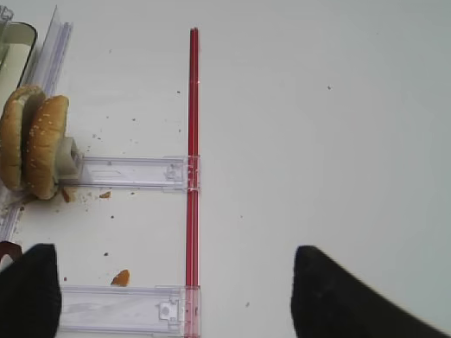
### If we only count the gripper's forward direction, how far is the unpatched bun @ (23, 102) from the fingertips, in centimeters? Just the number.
24

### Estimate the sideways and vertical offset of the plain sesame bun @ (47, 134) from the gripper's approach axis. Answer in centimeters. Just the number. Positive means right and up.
(-10, -3)

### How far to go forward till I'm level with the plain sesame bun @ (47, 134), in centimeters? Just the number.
22

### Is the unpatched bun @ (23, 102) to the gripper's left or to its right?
left

